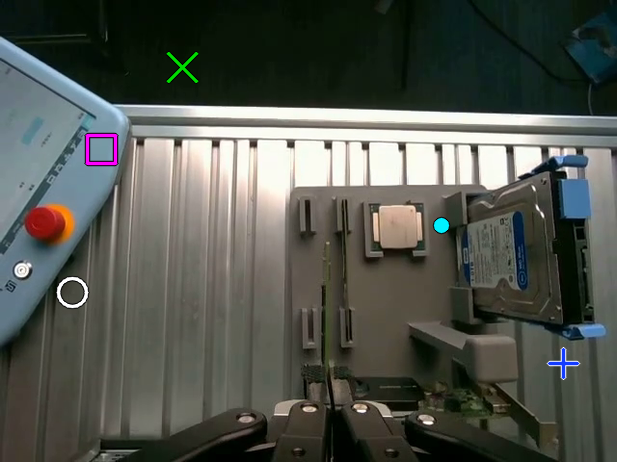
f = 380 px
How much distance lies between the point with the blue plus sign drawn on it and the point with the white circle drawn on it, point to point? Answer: 508 mm
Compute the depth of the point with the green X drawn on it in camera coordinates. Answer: 1301 mm
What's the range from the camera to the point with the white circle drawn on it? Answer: 378 mm
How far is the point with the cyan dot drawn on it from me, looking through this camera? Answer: 395 mm
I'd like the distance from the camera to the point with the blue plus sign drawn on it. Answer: 391 mm
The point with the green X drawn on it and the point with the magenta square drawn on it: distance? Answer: 1094 mm
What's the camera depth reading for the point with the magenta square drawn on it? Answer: 356 mm
